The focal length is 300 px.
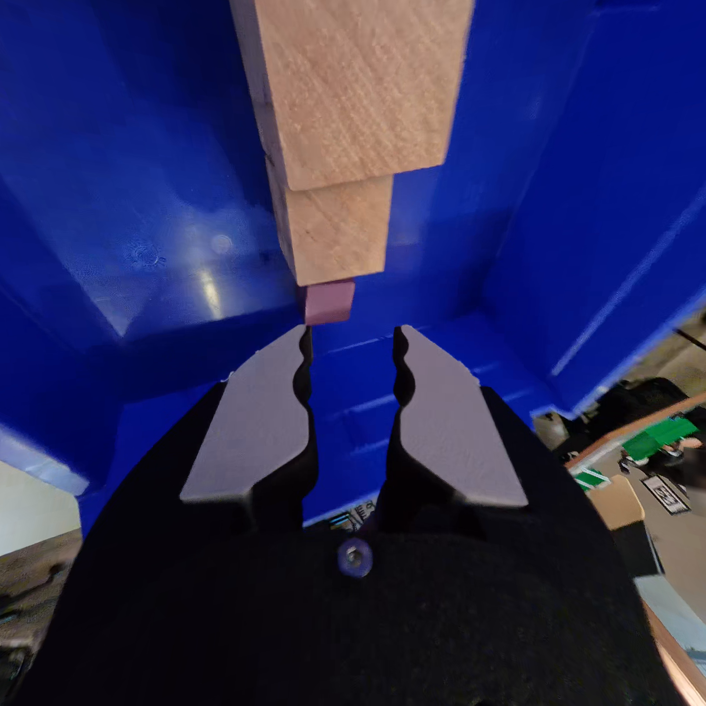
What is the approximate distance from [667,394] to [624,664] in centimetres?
289.3

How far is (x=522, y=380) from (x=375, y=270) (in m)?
0.146

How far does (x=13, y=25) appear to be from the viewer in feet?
0.262

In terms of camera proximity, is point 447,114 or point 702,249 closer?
point 447,114

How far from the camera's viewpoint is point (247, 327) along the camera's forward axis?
0.178 m

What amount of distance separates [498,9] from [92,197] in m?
0.169

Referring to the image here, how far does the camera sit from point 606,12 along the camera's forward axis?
0.124 m

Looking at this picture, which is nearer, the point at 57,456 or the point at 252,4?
the point at 252,4

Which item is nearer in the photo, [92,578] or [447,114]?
[92,578]

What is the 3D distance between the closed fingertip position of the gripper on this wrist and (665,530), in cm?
702.4

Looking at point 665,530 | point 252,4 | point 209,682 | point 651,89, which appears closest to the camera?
point 209,682

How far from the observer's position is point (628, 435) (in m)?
1.510

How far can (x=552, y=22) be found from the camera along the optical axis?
12.2 centimetres

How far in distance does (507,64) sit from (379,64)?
98 mm

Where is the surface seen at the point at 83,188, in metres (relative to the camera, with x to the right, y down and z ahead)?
(-0.098, -0.060, 0.108)

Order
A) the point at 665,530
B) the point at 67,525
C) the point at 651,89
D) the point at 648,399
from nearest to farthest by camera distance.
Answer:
the point at 651,89 → the point at 67,525 → the point at 648,399 → the point at 665,530

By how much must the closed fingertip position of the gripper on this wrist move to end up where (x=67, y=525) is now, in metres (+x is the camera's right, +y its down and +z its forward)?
(-0.247, 0.159, 0.112)

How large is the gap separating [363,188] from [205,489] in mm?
101

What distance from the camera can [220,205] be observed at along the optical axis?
127mm

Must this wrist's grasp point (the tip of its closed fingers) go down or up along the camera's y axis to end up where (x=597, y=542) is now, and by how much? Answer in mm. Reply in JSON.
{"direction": "down", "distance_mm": 46}

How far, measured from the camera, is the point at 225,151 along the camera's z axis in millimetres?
115

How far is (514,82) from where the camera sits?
0.437 feet

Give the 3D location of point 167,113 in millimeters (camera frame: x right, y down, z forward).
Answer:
(-64, -82, 102)

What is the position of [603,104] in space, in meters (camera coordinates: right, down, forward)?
(0.113, -0.112, 0.134)

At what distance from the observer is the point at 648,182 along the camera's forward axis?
0.127 metres

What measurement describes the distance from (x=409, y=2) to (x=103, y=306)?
160mm

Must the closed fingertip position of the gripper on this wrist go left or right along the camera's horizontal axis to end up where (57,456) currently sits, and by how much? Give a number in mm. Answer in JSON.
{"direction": "left", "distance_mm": 132}
